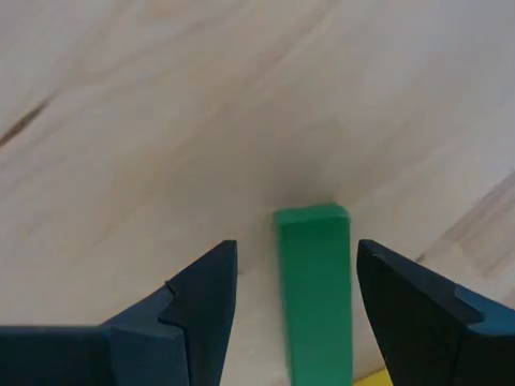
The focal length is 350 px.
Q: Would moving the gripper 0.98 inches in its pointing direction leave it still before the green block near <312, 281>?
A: no
